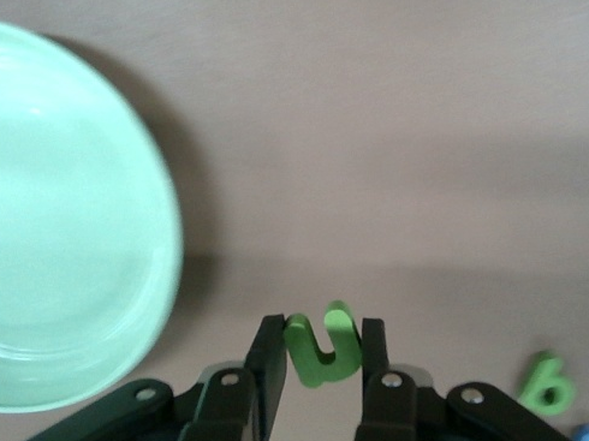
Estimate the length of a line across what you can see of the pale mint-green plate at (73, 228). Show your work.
Physical size ≈ 17.3 cm
Opposite edges: (72, 55), (72, 401)
Size in the image = 401 - 55 = 346 px
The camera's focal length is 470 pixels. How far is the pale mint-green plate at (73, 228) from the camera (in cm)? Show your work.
Depth = focal length * physical size / size in the image = 470 * 17.3 / 346 = 23.5 cm
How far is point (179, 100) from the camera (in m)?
0.236
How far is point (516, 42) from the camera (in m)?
0.226
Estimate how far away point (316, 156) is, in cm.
23.9
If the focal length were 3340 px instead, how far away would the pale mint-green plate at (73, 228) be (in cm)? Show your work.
Depth = focal length * physical size / size in the image = 3340 * 17.3 / 346 = 167.0 cm
